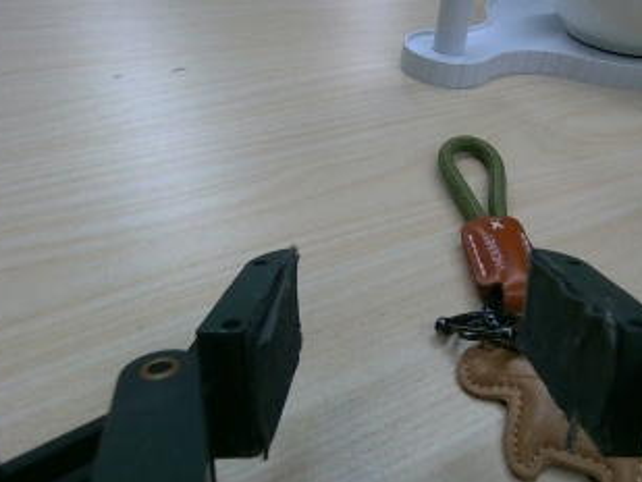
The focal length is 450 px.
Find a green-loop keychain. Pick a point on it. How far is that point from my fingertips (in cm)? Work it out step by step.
Where the fingertips would meet: pixel (414, 279), depth ~ 11.4 cm
Green-loop keychain: pixel (497, 244), depth ~ 16.1 cm
Ahead = object depth - fingertip depth = 16.1 - 11.4 = 4.7 cm
Right of the fingertips ~ 3.4 cm
Down from the fingertips ~ -0.9 cm
Total distance = sqrt(ahead**2 + right**2 + down**2) = sqrt(4.7**2 + 3.4**2 + (-0.9)**2) = 5.9 cm
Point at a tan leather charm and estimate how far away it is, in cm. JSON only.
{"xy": [497, 372], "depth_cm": 13.2}
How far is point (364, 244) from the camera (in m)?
0.17
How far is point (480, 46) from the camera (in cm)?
29.2
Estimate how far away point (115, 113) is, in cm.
22.4
